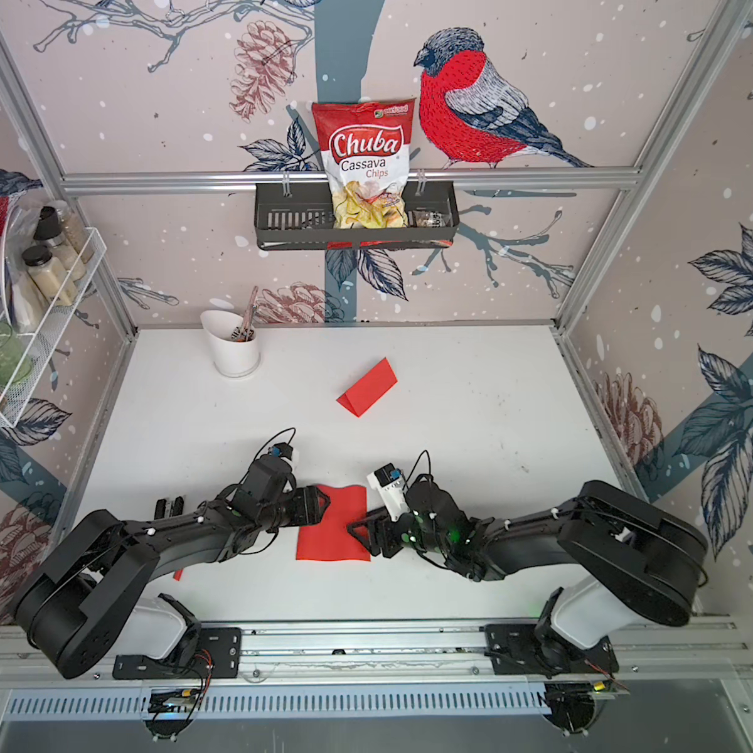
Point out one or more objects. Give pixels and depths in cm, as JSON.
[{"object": "green contents glass jar", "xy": [0, 357], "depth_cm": 67.5}, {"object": "white wire spice rack", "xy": [49, 255], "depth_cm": 77.1}, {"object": "aluminium mounting rail", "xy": [285, 675], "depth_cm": 74.2}, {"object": "white utensil cup", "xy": [231, 357], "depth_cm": 109.1}, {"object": "wooden utensil in cup", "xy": [245, 332], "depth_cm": 111.1}, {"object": "Chuba cassava chips bag", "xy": [366, 145], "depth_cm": 81.5}]
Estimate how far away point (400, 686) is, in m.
0.73
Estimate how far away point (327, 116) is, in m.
0.80
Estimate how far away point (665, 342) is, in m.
0.92
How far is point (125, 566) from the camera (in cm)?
44.8
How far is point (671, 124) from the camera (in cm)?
85.4
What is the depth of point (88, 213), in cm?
101.2
